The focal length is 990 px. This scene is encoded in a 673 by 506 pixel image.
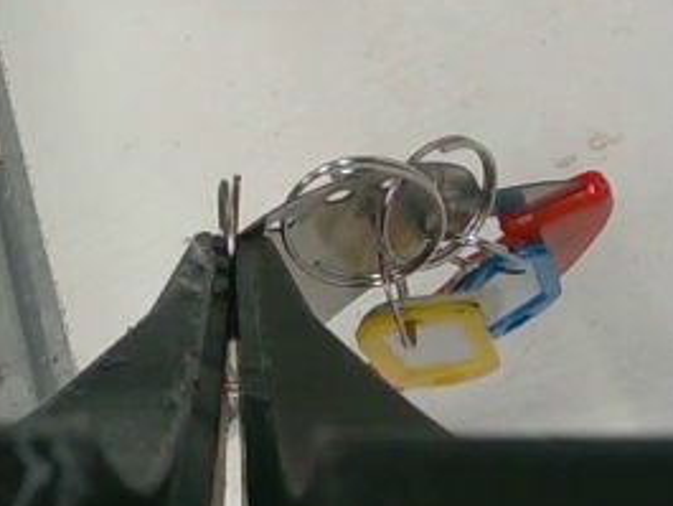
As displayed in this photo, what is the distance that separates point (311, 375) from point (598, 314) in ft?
0.795

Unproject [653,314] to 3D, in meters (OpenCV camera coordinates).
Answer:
(0.097, 0.018, 0.317)

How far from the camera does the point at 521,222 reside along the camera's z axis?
0.178 m

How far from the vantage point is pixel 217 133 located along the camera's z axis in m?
0.375

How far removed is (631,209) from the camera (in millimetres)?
328

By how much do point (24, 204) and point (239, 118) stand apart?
0.097m

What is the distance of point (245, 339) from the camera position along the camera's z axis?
104 mm

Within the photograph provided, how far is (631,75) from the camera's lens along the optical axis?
34.1 cm

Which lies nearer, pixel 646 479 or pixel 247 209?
pixel 646 479

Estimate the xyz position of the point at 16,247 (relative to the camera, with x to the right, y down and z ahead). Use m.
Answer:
(-0.128, -0.002, 0.388)

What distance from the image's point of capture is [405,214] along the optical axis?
0.158 metres

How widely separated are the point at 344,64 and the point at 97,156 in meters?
0.104

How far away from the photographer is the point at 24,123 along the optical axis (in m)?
0.401

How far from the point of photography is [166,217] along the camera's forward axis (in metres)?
0.370

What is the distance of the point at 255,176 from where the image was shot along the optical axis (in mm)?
366

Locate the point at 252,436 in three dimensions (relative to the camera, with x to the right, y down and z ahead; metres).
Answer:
(-0.007, 0.014, 0.081)

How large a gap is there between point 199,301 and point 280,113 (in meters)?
0.263

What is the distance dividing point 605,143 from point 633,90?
0.021m

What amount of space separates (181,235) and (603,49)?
0.539ft
